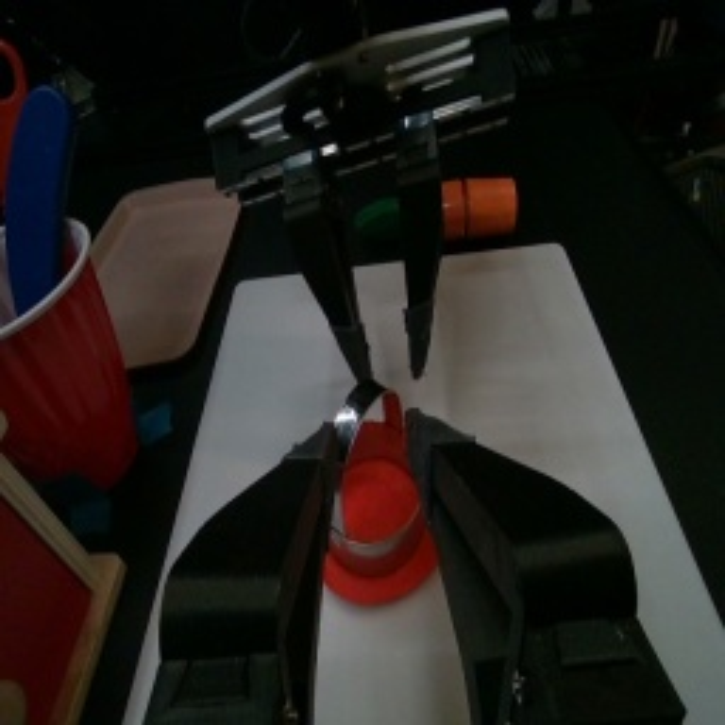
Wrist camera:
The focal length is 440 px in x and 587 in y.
The nearer to the camera, of the spot at pixel <454, 607> and the spot at pixel <145, 497>, is the spot at pixel <454, 607>.
The distance between the lens and the spot at pixel <97, 446> is 9.8 inches.
The spot at pixel <278, 256> and the spot at pixel <97, 446> sit about 7.4 inches from each other.
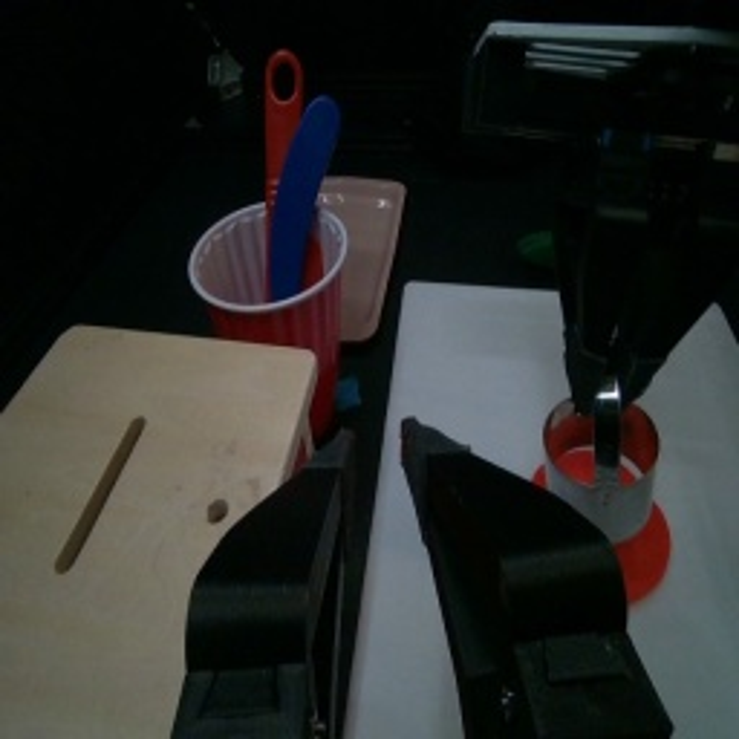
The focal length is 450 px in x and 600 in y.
The nearer to the camera, of the spot at pixel <500, 200> and the spot at pixel <272, 203>, is the spot at pixel <272, 203>.
The distance between the lens and the spot at pixel <584, 460> is 9.6 inches.
The spot at pixel <471, 503> and the spot at pixel <422, 659> sit about 6.7 inches from each other.
